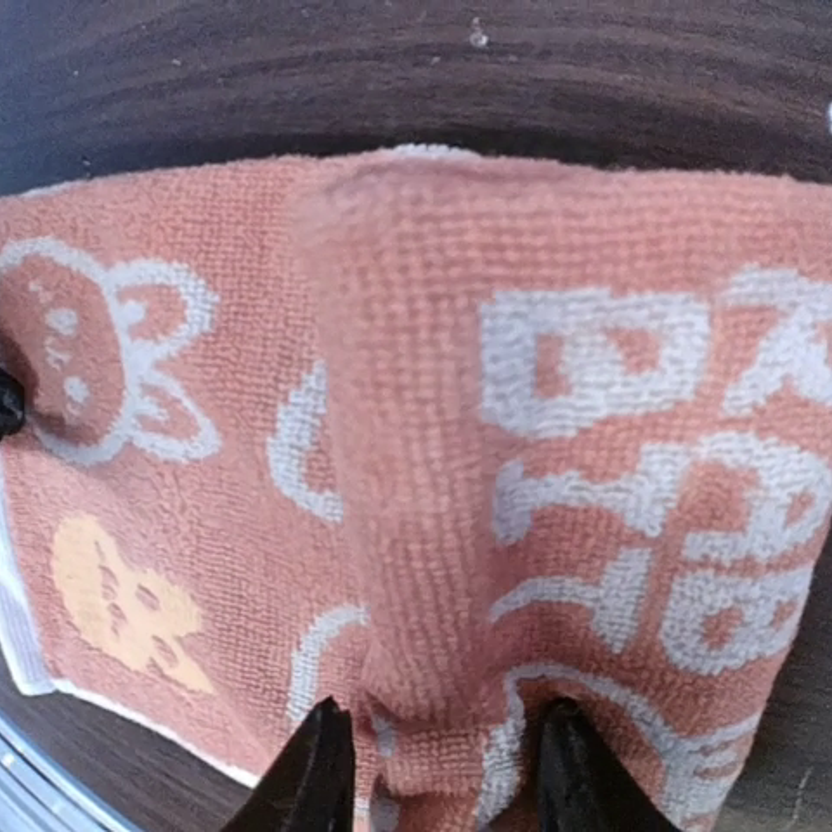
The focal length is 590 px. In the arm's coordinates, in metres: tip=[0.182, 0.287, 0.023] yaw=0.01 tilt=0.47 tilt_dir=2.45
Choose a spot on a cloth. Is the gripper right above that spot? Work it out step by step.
Cloth: at (439, 441)
Going straight down, the gripper lands at: (444, 727)
Offset right in the picture ≈ 0.009 m
Offset up in the picture ≈ 0.055 m
Picture right, in the arm's axes = (cos(yaw), sin(yaw)) = (cos(0.01), sin(0.01)) = (1.000, 0.010)
Picture up, in the arm's axes = (-sin(yaw), cos(yaw)) = (-0.010, 1.000)
Move = offset right × picture right + offset up × picture up = 0.009 × (1.000, 0.010) + 0.055 × (-0.010, 1.000) = (0.008, 0.055) m
New position = tip + move = (0.182, 0.287) + (0.008, 0.055) = (0.190, 0.342) m
Distance to move = √(0.008² + 0.055²) = 0.056 m
Lined up (within 0.02 m)? 0.056 ≥ 0.02, so no
